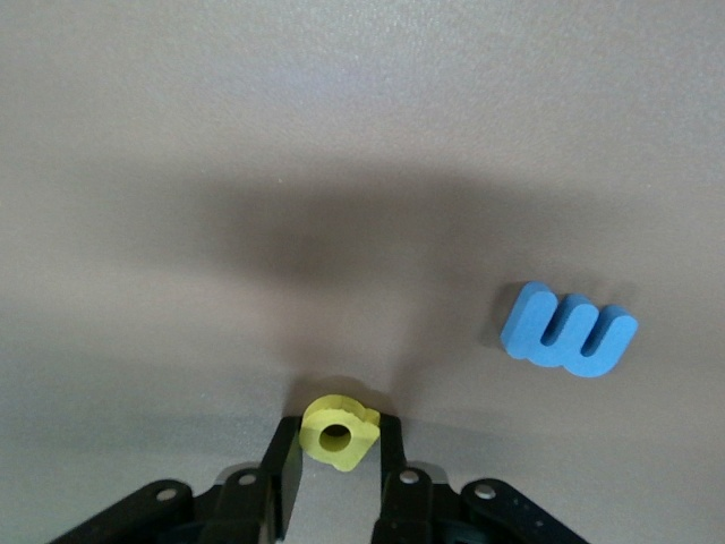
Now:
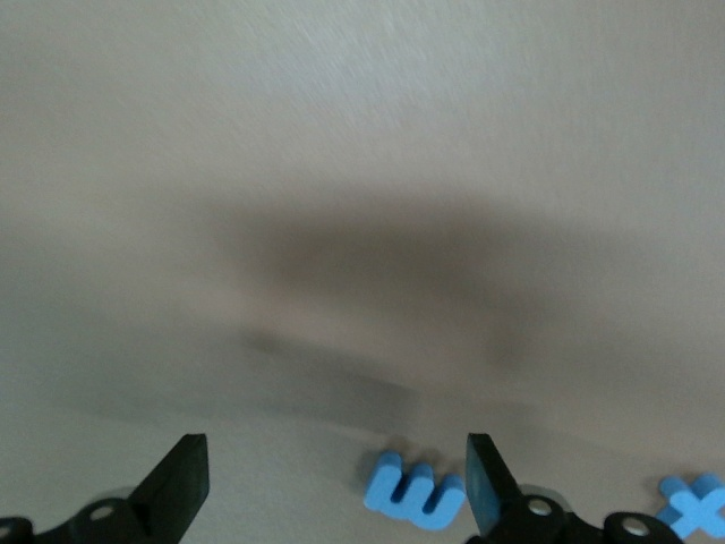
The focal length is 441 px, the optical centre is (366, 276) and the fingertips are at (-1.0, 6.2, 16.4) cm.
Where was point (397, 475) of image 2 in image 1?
[552, 305]
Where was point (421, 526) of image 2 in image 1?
[579, 374]
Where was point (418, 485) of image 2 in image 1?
[578, 316]
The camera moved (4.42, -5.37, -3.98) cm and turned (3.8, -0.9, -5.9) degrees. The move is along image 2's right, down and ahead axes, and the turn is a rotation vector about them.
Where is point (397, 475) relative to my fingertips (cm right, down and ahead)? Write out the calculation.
In image 1: (552, 305)
Lens distortion: small
Without the rotation = (552, 305) rotated by (-3.8, 0.9, 5.9) degrees = (556, 354)
Disparity in x = 556 - 397 = 159 px
Pixels from centre = 556 - 366 = 190 px
Depth = (focal length * move right - pixels from centre * move ahead) / disparity = (441 * 4.42 - 190 * (-3.98)) / 159 = (1949.22 - (-756.2)) / 159 = 2705.42 / 159 = 17.0 cm
Right of the camera = (x - centre x) * depth / focal length = (397 - 366) * 17.0 / 441 = 1.2 cm
Down from the camera = (y - centre y) * depth / focal length = (475 - 276) * 17.0 / 441 = 7.7 cm
Offset = (right, down, depth) - fingertips = (1.2, 7.7, 17.0) - (-1.0, 6.2, 16.4) = (2.2, 1.5, 0.6) cm
Between the fingers? maybe
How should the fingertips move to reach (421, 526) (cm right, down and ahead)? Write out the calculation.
In image 1: (579, 374)
Lens distortion: small
Without the rotation = (579, 374) rotated by (-3.8, 0.9, 5.9) degrees = (579, 429)
Disparity in x = 579 - 421 = 158 px
Pixels from centre = 579 - 366 = 213 px
Depth = (focal length * move right - pixels from centre * move ahead) / disparity = (441 * 4.42 - 213 * (-3.98)) / 158 = (1949.22 - (-847.74)) / 158 = 2796.96 / 158 = 17.7 cm
Right of the camera = (x - centre x) * depth / focal length = (421 - 366) * 17.7 / 441 = 2.2 cm
Down from the camera = (y - centre y) * depth / focal length = (526 - 276) * 17.7 / 441 = 10.0 cm
Offset = (right, down, depth) - fingertips = (2.2, 10.0, 17.7) - (-1.0, 6.2, 16.4) = (3.2, 3.8, 1.3) cm
Between the fingers? no
